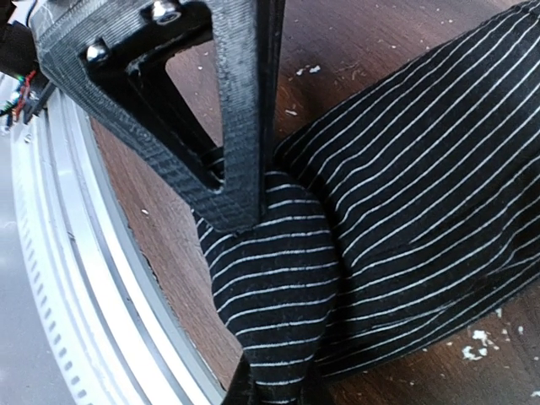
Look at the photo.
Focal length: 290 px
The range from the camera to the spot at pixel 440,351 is 3.3 inches.
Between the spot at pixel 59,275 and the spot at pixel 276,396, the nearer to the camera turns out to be the spot at pixel 276,396.
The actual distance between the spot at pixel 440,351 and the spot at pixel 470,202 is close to 2.2 inches.
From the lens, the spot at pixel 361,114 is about 4.0 inches away.
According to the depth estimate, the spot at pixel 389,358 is 3.4 inches from the camera.
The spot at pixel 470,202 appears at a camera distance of 3.1 inches.
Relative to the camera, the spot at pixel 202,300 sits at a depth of 4.8 inches.
